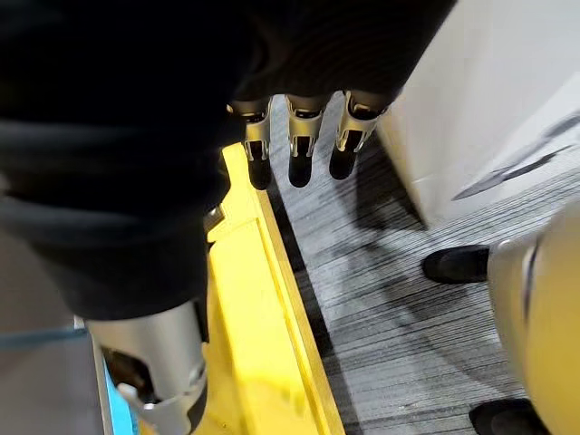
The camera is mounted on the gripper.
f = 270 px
1. Measure the straight-line distance from point 314,249 to point 416,235. Answer in mm. Reply in plain English.
It's about 230 mm.
2. Would you say point 314,249 sits under 1000 mm away from the camera?
Yes.
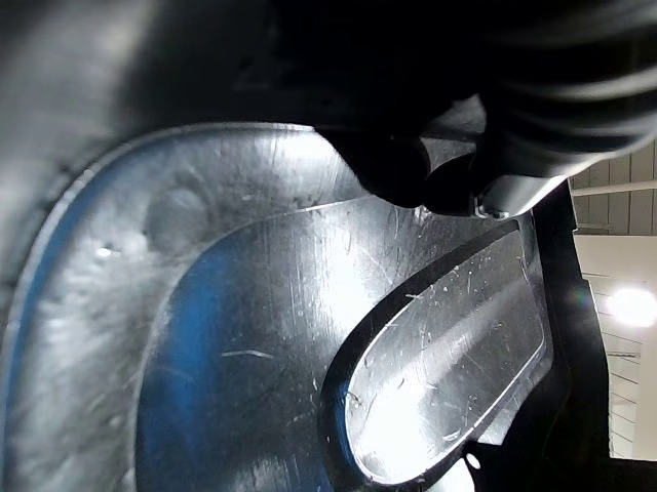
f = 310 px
3. Measure the straight-line distance from point 422,273 to point 508,197. Answer in mm. Reply in plain English.
It's about 55 mm.
4. Would you say point 508,197 sits under 50 mm away from the camera?
No.
